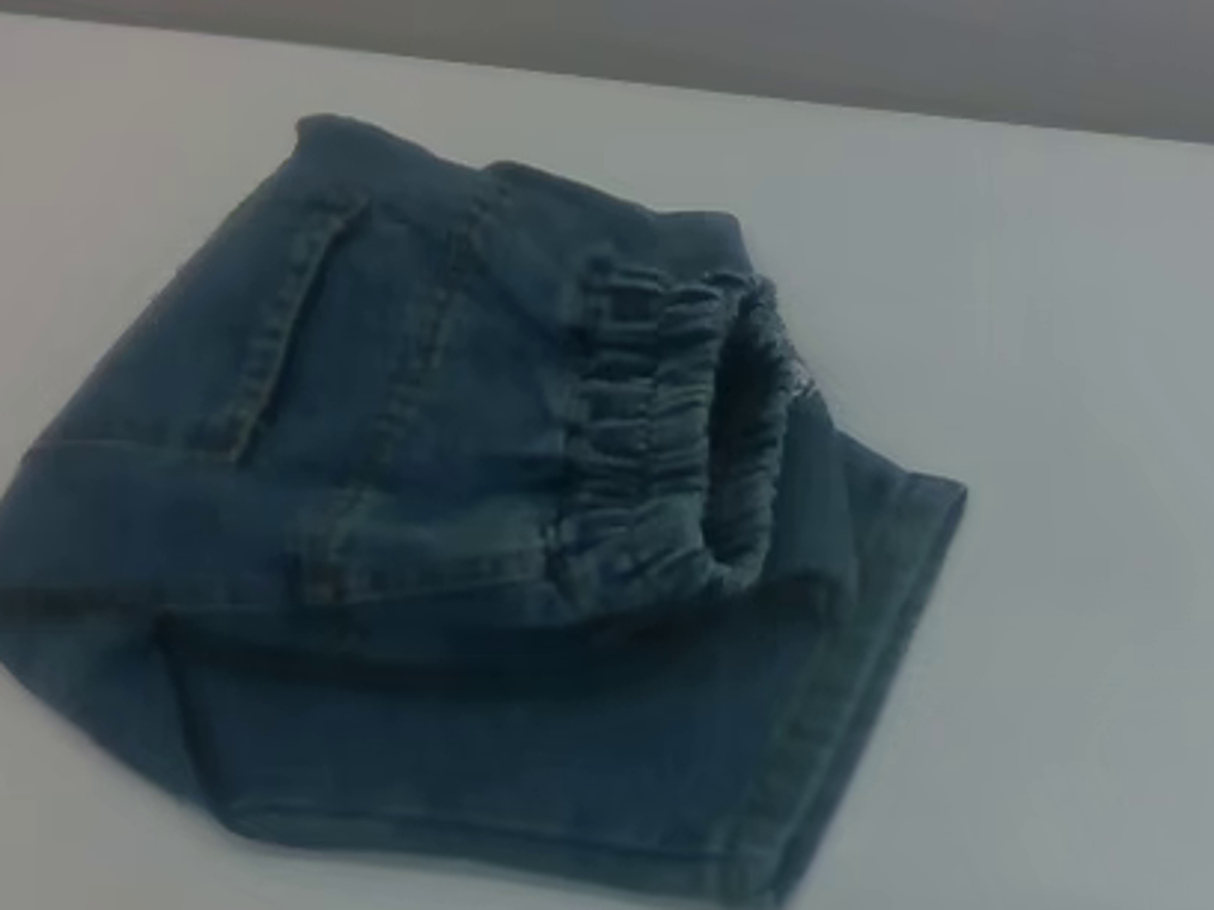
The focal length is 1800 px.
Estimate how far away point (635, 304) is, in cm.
56.4
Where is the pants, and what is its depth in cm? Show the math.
Position in the image: (394, 667)
Endpoints: (102, 363), (885, 696)
Apparent size = √((885 - 102)² + (696 - 363)²) = 851 px
Actual size ≈ 28.0 cm
Distance = focal length · actual size / apparent size = 1800 · 28.0 / 851 = 59.2 cm
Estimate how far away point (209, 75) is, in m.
0.788
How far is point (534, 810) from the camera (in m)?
0.527
